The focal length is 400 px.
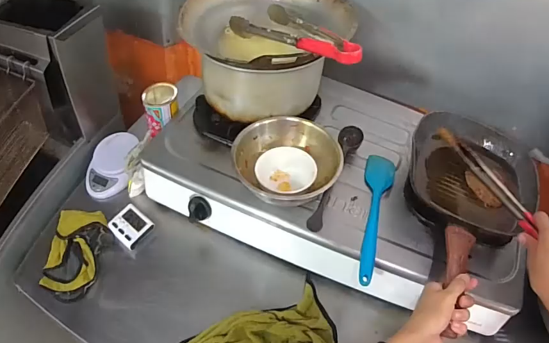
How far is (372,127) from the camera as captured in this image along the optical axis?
730 mm

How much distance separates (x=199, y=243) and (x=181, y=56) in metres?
0.552

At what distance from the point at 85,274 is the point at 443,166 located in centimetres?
66.4

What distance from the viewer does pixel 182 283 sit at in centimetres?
64.6

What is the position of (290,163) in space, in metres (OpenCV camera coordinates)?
(0.026, -0.012, 0.627)

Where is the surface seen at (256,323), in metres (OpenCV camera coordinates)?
(-0.036, 0.229, 0.578)

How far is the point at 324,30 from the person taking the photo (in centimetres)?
55.6

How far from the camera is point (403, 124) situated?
0.745m

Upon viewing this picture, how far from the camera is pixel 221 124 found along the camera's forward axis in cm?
74.6

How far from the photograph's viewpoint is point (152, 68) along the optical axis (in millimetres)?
1060

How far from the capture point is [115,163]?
2.524 feet

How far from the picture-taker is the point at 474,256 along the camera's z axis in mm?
561

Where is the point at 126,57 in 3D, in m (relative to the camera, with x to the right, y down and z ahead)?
(-0.452, -0.329, 1.072)

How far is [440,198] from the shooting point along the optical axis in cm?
59.4
